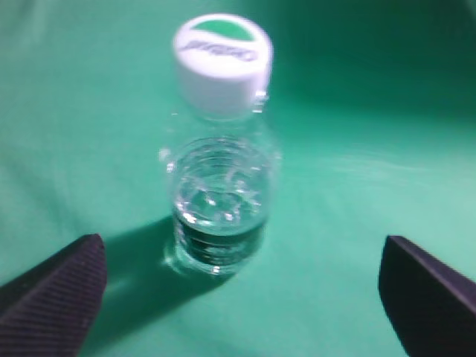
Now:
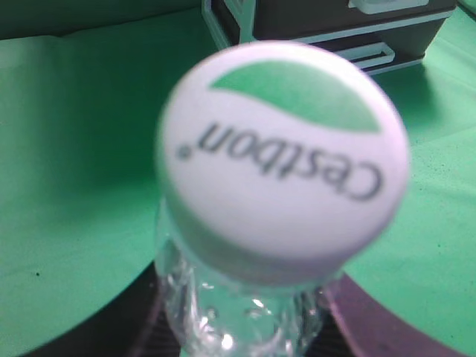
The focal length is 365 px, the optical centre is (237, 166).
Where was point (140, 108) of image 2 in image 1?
[354, 32]
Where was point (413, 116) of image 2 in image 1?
out of view
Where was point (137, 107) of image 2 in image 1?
[351, 30]
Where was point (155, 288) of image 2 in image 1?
on the gripper
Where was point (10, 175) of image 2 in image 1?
hidden
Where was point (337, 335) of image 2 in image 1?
on the gripper
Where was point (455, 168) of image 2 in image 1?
out of view
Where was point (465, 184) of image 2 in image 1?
out of view
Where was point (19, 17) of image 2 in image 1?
out of view
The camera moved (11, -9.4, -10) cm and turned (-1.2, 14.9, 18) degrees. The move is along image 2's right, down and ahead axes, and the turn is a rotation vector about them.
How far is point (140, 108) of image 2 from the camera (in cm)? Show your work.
Same point in image 1: (354, 32)
Lens distortion: small
Corrected for the turn = (354, 32) rotated by (1.2, -14.9, -18) degrees = (211, 13)
Parallax in y = 13 - 108 = -95 px
Pixels from centre = 13 - 166 = -153 px
Depth = (focal length × move down - pixels from centre × move ahead) / parallax = (365 × (-9.4) - (-153) × (-10)) / (-95) = (-3431 - 1530) / (-95) = -4961 / (-95) = 52.2 cm
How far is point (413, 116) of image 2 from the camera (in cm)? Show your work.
Same point in image 1: out of view, so can't triangulate
Estimated depth ≈ 57.3 cm
